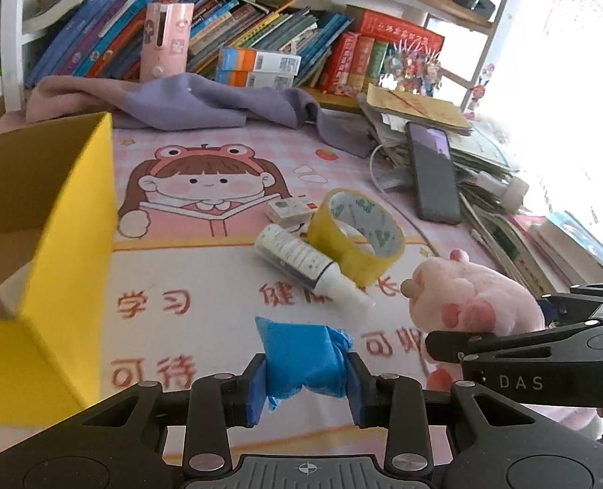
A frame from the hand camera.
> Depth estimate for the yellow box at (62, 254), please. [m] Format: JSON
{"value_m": 0.150}
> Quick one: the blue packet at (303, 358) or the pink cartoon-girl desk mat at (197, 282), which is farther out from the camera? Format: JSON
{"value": "pink cartoon-girl desk mat"}
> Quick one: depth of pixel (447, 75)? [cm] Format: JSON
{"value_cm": 70.3}
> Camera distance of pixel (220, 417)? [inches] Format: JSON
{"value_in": 2.9}
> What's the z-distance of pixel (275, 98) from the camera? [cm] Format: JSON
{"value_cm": 54.7}
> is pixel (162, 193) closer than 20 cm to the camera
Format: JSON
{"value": false}
